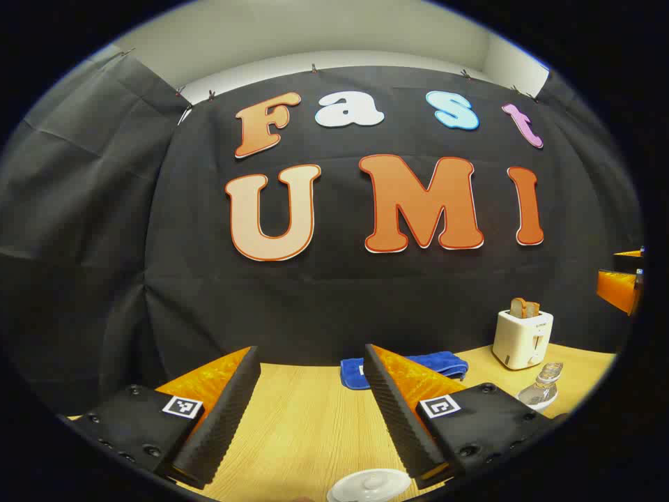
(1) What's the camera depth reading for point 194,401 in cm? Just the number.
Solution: 6.1
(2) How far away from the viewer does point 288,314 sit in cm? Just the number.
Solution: 63.3
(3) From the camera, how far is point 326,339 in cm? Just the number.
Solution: 62.8
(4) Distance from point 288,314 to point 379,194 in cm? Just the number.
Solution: 48.6
